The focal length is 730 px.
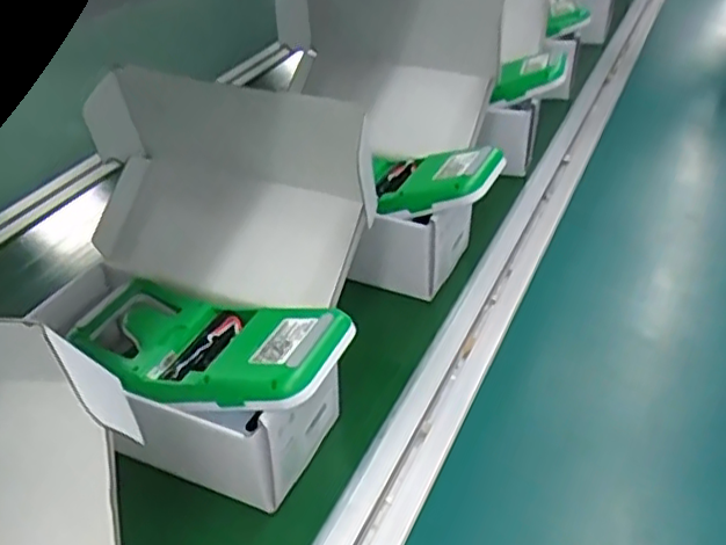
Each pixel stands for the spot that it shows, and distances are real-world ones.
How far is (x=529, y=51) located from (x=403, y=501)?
0.53 m

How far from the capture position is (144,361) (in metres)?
0.43

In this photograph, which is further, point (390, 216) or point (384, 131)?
point (384, 131)

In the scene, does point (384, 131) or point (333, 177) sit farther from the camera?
point (384, 131)

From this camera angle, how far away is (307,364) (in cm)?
37.8

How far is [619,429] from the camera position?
47.4cm

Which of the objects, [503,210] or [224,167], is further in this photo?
[503,210]

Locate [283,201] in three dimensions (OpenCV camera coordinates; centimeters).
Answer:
(-5.2, -4.7, 47.7)

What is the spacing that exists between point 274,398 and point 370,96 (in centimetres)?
39.2

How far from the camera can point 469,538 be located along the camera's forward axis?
0.40 m

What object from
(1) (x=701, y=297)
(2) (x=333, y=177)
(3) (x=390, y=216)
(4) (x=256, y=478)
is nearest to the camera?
(4) (x=256, y=478)

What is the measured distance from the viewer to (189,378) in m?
0.40

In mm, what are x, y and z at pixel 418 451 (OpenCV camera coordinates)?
(35, 114, 463)

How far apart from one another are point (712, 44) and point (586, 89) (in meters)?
0.43

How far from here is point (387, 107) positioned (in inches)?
26.98

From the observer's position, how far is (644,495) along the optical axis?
43.3 centimetres

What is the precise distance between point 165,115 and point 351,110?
5.74 inches

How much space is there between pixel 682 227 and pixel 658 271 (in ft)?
0.30

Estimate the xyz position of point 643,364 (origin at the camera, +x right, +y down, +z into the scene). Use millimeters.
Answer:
(199, 66, 517)

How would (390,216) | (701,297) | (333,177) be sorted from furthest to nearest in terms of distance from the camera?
(701,297), (390,216), (333,177)

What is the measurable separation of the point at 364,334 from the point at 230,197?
0.816 feet

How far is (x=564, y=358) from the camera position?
20.19 inches

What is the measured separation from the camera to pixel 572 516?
0.42 metres
